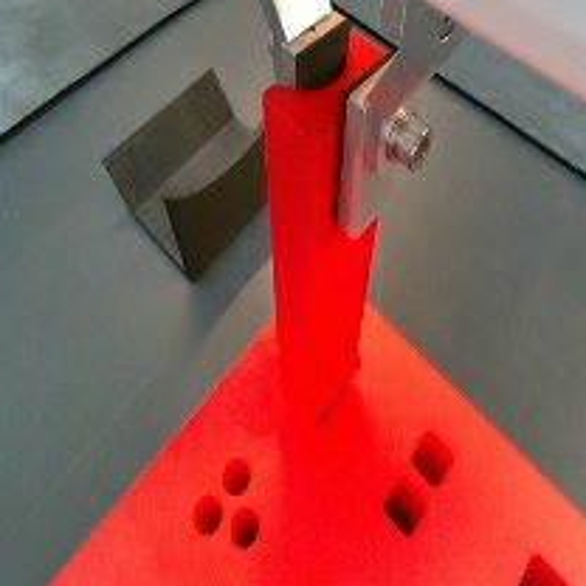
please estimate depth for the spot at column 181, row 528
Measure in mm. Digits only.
227

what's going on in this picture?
a metal gripper is holding an upright red piece at a red board with round and square holes, with a dark channel-shaped part lying on the grey surface behind.

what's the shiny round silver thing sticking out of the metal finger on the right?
a bolt head

